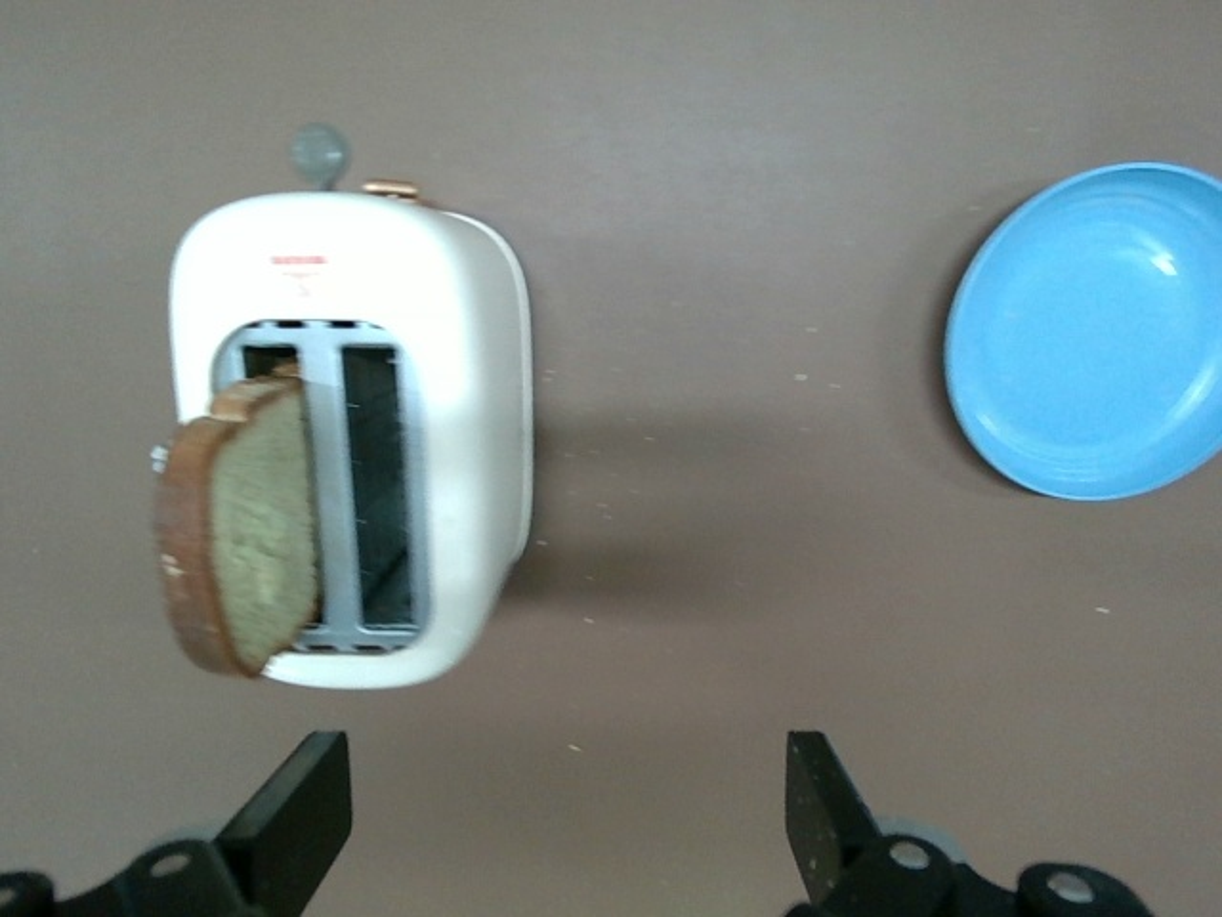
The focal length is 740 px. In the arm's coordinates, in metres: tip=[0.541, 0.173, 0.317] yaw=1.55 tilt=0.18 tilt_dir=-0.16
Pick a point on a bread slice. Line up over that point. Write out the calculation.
Bread slice: at (235, 491)
Where the gripper would land: (613, 429)
Offset right in the image: about -0.129 m
Offset up in the image: about 0.027 m (measured parallel to the ground, though from here the point appears below the landing spot)
Image right, in the arm's axes = (cos(yaw), sin(yaw)) = (cos(1.55), sin(1.55)) = (0.021, 1.000)
Image up, in the arm's axes = (-sin(yaw), cos(yaw)) = (-1.000, 0.021)
Move = offset right * image right + offset up * image up = -0.129 * (0.021, 1.000) + 0.027 * (-1.000, 0.021) = (-0.030, -0.128) m
New position = tip + move = (0.541, 0.173) + (-0.030, -0.128) = (0.511, 0.045) m
Length of the move = sqrt((-0.030)^2 + (-0.128)^2) = 0.131 m
Lined up to begin with (within 0.02 m)? 0.131 >= 0.02, so no
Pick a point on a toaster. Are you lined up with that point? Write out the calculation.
Toaster: at (392, 297)
Where the gripper would land: (613, 429)
Offset right in the image: about -0.083 m
Offset up in the image: about 0.092 m
Image right, in the arm's axes = (cos(yaw), sin(yaw)) = (cos(1.55), sin(1.55)) = (0.021, 1.000)
Image up, in the arm's axes = (-sin(yaw), cos(yaw)) = (-1.000, 0.021)
Move = offset right * image right + offset up * image up = -0.083 * (0.021, 1.000) + 0.092 * (-1.000, 0.021) = (-0.094, -0.081) m
New position = tip + move = (0.541, 0.173) + (-0.094, -0.081) = (0.447, 0.092) m
Length of the move = sqrt((-0.094)^2 + (-0.081)^2) = 0.124 m
Lined up (within 0.02 m)? 0.124 >= 0.02, so no
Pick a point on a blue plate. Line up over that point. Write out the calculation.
Blue plate: at (1083, 335)
Where the gripper would land: (613, 429)
Offset right in the image: about 0.292 m
Offset up in the image: about 0.056 m
Image right, in the arm's axes = (cos(yaw), sin(yaw)) = (cos(1.55), sin(1.55)) = (0.021, 1.000)
Image up, in the arm's axes = (-sin(yaw), cos(yaw)) = (-1.000, 0.021)
Move = offset right * image right + offset up * image up = 0.292 * (0.021, 1.000) + 0.056 * (-1.000, 0.021) = (-0.050, 0.293) m
New position = tip + move = (0.541, 0.173) + (-0.050, 0.293) = (0.491, 0.466) m
Length of the move = sqrt((-0.050)^2 + 0.293^2) = 0.297 m
Lined up to begin with (within 0.02 m)? 0.297 >= 0.02, so no
